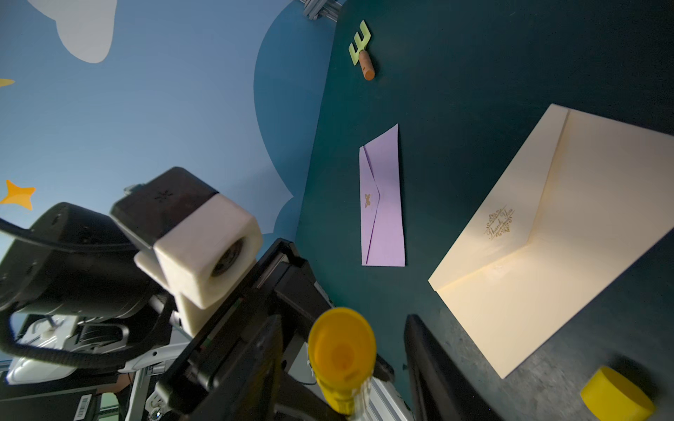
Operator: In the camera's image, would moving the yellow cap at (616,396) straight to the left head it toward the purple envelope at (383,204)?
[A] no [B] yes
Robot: B
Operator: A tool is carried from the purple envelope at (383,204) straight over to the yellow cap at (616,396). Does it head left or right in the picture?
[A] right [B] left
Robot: A
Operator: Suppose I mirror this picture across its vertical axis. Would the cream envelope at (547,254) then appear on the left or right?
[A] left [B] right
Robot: A
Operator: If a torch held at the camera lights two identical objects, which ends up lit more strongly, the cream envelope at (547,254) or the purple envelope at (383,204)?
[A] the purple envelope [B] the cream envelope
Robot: B
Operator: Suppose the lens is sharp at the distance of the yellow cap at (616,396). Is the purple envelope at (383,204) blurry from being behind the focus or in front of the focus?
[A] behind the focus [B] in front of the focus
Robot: A
